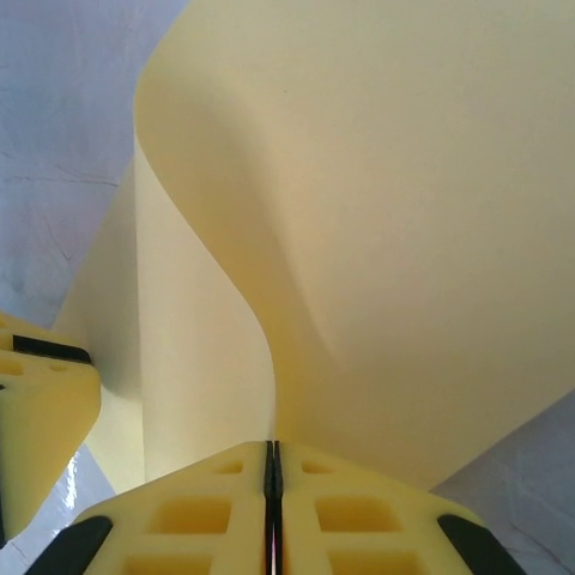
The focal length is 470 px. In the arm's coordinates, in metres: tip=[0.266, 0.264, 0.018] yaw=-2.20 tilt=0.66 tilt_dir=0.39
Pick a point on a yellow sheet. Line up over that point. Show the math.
Yellow sheet: at (411, 182)
Where the gripper would land: (298, 447)
Offset right in the picture: about 0.023 m
Offset up in the picture: about 0.054 m
Picture right, in the arm's axes = (cos(yaw), sin(yaw)) = (cos(-2.20), sin(-2.20)) = (-0.589, -0.808)
Picture up, in the arm's axes = (-sin(yaw), cos(yaw)) = (0.808, -0.589)
Move = offset right * picture right + offset up * picture up = 0.023 * (-0.589, -0.808) + 0.054 * (0.808, -0.589) = (0.030, -0.050) m
Target = tip + move = (0.266, 0.264) + (0.030, -0.050) = (0.296, 0.214) m
Length of the move = sqrt(0.030^2 + (-0.050)^2) = 0.058 m
Lined up already (within 0.02 m)? 0.058 >= 0.02, so no
